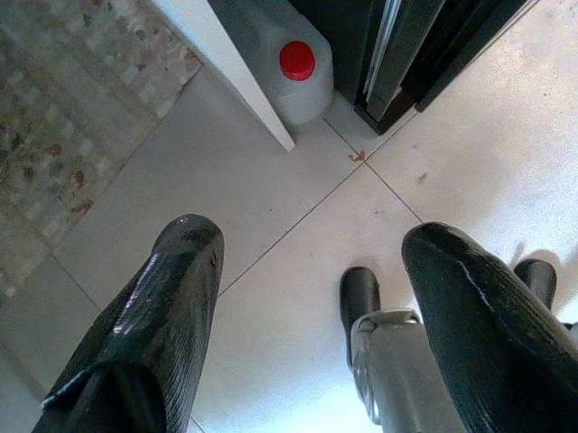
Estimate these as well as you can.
the red cap depth estimate: 0.453 meters.
the red cap_width: 0.044 meters.
